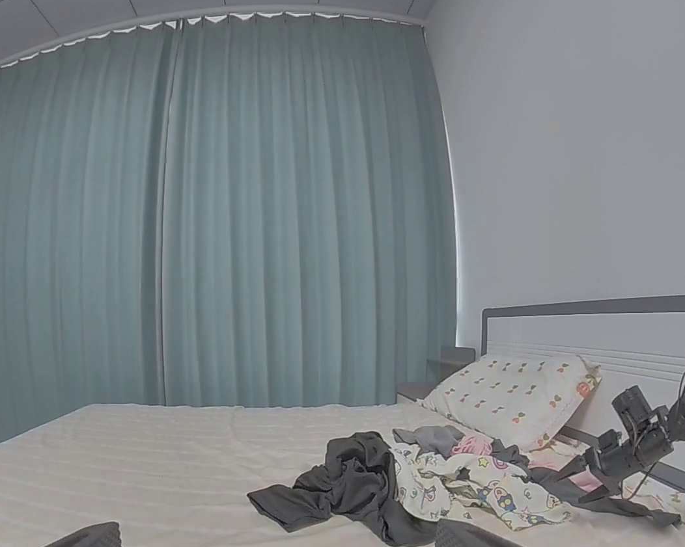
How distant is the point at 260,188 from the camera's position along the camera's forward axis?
6.063 feet

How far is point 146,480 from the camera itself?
1.945 feet

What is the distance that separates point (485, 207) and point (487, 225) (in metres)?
0.099

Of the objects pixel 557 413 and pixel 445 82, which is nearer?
pixel 557 413

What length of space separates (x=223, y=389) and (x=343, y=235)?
3.468 feet

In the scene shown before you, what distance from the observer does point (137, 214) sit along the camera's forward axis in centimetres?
168.2

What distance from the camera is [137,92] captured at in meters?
1.811

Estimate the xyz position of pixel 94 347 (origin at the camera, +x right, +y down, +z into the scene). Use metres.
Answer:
(-1.367, 0.353, 1.516)

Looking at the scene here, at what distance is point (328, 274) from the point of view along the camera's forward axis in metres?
1.838

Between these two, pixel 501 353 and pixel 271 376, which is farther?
pixel 271 376

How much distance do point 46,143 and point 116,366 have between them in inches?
60.67

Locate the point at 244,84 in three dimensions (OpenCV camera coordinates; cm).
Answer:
(-54.3, -118.5, 195.1)

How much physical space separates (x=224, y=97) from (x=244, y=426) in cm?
185.6

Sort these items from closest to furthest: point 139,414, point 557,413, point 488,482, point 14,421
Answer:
point 488,482 → point 557,413 → point 139,414 → point 14,421

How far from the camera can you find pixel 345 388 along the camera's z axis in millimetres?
1758

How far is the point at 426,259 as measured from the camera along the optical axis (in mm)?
2006

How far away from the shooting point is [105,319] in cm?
155.7

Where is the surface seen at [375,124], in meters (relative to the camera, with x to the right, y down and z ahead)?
(0.215, -0.905, 2.062)

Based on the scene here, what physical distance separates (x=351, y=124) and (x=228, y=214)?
0.904 metres

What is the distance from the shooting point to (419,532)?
452 millimetres

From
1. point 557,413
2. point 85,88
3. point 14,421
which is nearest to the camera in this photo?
point 557,413

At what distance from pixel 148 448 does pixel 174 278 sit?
3.491 ft

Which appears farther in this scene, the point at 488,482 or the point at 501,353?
the point at 501,353
